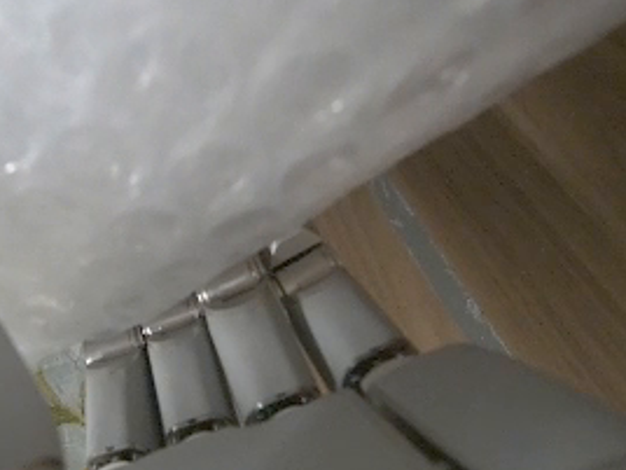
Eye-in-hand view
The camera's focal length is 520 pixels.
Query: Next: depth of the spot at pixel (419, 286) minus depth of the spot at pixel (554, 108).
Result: Around 3.2 inches
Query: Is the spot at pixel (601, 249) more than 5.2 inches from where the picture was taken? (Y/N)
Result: Y
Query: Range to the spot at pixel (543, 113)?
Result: Around 10.5 inches
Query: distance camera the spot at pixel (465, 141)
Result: Around 11.9 inches
